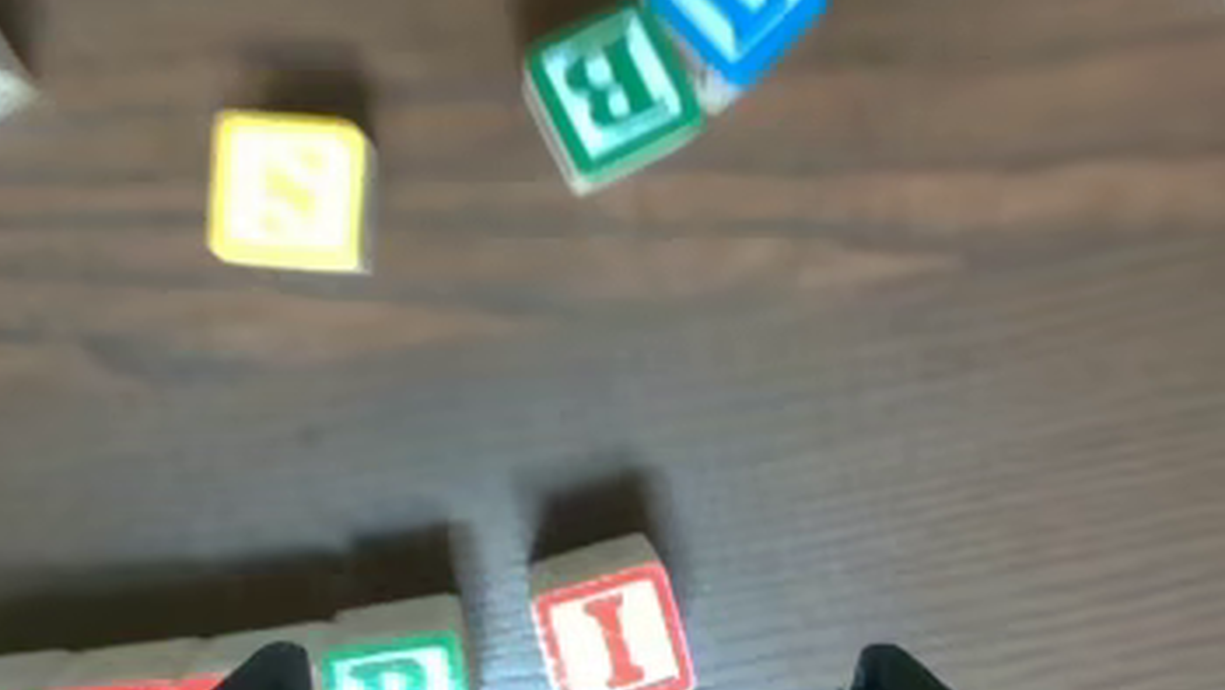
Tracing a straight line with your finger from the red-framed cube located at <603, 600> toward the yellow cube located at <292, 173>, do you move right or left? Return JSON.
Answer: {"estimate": "left"}
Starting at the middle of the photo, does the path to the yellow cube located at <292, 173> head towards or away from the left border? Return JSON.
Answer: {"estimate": "towards"}
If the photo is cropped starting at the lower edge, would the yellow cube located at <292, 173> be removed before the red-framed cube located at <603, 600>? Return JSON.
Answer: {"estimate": "no"}
